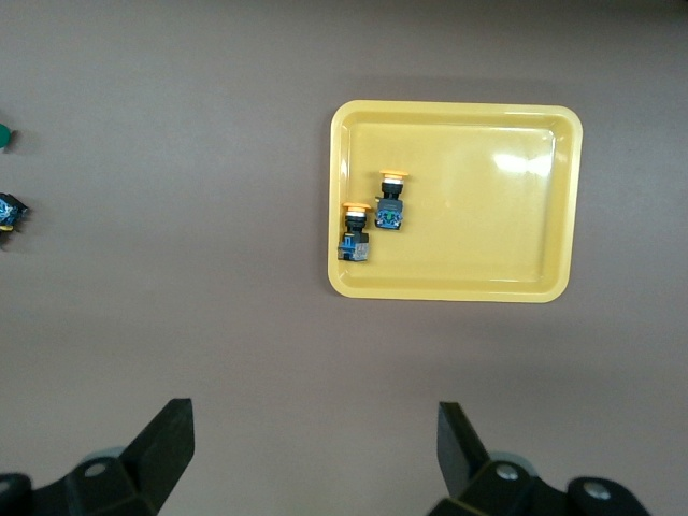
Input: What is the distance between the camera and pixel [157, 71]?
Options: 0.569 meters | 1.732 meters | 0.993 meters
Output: 0.569 meters
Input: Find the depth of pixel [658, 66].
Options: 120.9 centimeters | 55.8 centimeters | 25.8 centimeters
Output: 55.8 centimeters
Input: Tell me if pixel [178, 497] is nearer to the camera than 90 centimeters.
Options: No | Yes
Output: Yes
